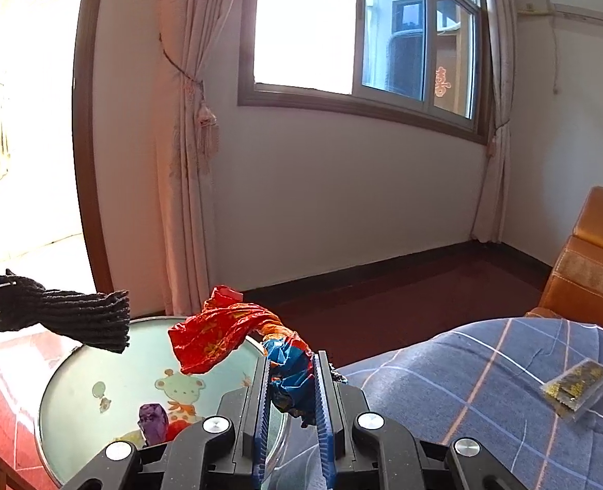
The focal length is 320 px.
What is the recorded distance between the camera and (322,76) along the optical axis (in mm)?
1234

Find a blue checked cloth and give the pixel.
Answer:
(511, 414)

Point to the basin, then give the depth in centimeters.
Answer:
(85, 400), 23.4 centimeters

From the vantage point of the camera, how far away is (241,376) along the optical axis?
0.300 meters

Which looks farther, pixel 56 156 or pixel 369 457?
pixel 56 156

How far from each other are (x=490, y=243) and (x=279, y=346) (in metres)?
2.630

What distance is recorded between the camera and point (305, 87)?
1.163 meters

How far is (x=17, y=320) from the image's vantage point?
0.543 feet

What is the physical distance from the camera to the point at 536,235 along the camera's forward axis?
1984mm

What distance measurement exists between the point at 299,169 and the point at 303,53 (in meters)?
0.502

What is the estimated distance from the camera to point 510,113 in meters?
1.852

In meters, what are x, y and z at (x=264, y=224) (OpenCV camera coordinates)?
(-0.148, -0.083, 1.263)

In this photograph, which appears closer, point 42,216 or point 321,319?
point 321,319

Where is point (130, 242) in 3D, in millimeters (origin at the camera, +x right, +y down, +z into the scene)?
(-571, -22, 961)

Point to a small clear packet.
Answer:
(576, 390)

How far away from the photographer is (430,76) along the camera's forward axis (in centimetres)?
156.1

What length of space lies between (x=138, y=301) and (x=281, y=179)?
28.23 inches

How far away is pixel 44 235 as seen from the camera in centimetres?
191.6

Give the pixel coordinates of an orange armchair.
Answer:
(597, 276)

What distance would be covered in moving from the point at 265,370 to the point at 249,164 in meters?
1.103

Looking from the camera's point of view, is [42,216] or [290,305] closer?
[290,305]
